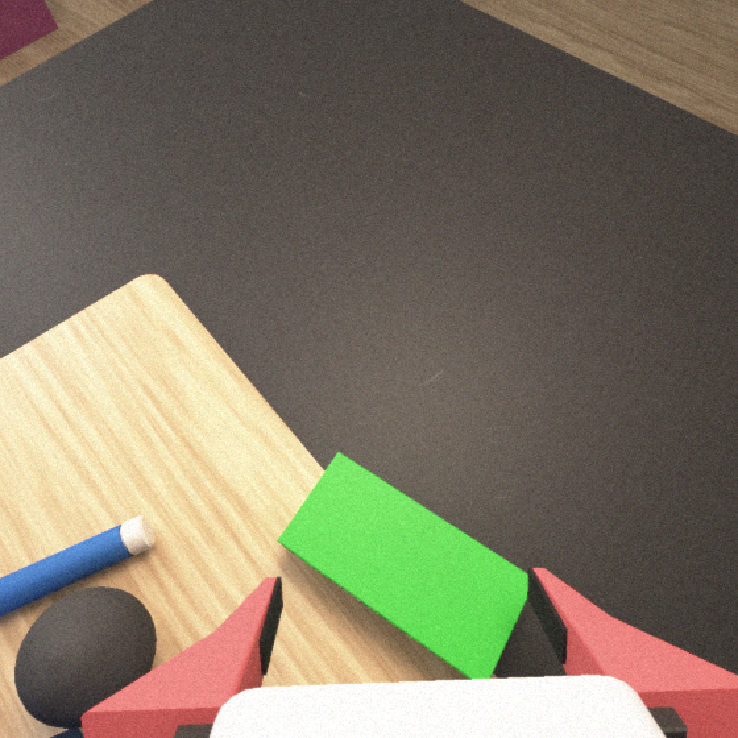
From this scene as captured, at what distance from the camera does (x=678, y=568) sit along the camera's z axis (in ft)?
0.707

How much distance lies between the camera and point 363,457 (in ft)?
0.763

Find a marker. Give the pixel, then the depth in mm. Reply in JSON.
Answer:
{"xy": [74, 563], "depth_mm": 197}

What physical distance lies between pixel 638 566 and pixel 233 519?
0.566ft

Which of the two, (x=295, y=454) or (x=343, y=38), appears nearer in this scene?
(x=295, y=454)

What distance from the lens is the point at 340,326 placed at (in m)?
0.262

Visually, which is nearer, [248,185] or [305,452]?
[305,452]

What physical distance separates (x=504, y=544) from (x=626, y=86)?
0.320 metres

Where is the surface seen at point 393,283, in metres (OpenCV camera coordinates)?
(0.013, -0.046, 0.274)

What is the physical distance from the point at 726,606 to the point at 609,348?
0.399 ft

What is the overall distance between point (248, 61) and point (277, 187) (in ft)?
0.387

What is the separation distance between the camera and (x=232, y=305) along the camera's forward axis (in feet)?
0.872

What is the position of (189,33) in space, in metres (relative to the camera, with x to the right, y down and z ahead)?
(-0.127, -0.237, 0.361)

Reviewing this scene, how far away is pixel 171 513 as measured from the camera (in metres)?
0.219

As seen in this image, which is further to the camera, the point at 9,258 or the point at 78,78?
the point at 78,78

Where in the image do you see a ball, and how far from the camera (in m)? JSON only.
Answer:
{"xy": [83, 654], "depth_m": 0.160}

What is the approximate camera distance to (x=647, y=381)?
0.253 meters

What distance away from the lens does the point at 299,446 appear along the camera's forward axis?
23.3 cm

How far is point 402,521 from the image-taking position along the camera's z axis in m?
0.195

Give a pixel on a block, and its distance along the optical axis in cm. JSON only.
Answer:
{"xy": [409, 567], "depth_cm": 18.8}
